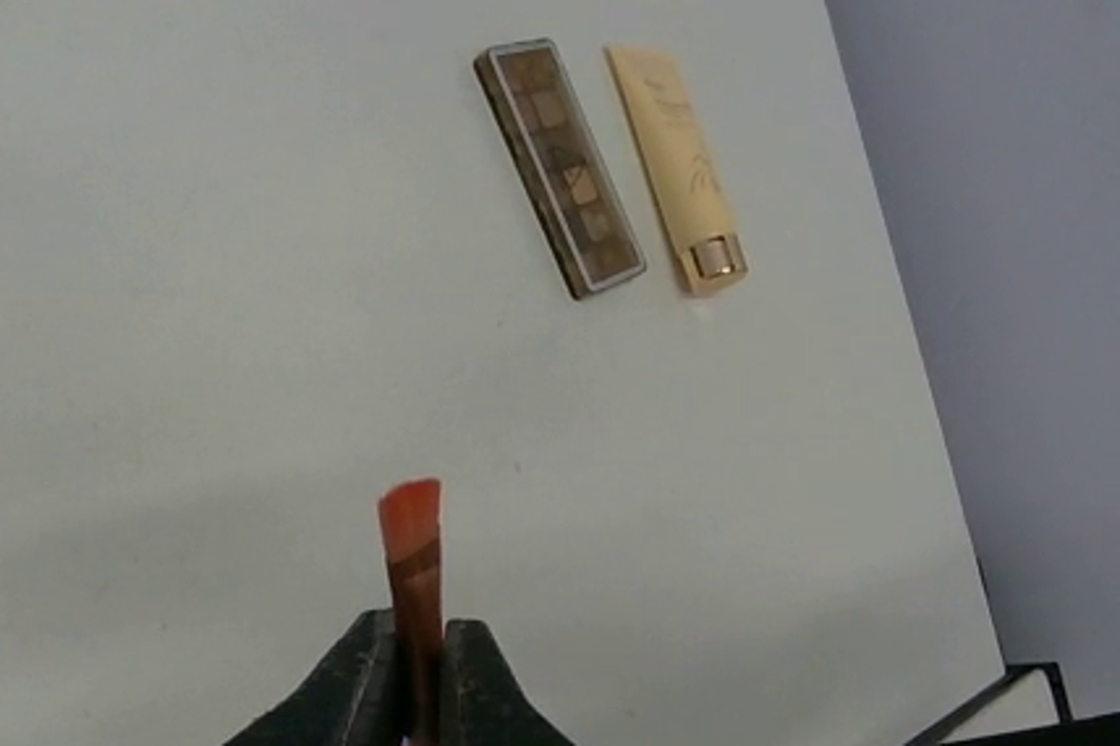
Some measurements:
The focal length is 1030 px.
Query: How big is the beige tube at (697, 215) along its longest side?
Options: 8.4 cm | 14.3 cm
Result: 14.3 cm
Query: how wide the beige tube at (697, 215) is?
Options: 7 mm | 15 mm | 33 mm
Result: 33 mm
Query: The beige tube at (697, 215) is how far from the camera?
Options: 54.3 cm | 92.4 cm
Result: 54.3 cm
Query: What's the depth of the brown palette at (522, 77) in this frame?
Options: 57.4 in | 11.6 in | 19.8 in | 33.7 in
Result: 19.8 in
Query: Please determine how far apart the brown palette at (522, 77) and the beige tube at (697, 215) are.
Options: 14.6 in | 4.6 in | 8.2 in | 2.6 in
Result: 4.6 in
